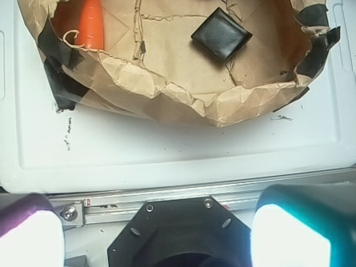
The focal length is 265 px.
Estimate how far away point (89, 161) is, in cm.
29.3
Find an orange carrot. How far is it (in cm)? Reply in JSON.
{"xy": [90, 17], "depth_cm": 28.5}
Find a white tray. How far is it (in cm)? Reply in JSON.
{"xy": [169, 149], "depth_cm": 29.1}
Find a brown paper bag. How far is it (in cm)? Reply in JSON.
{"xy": [146, 84], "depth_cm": 17.9}
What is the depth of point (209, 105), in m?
0.18
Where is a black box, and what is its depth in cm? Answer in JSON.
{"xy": [222, 35], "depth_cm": 27.3}
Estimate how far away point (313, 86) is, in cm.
29.2
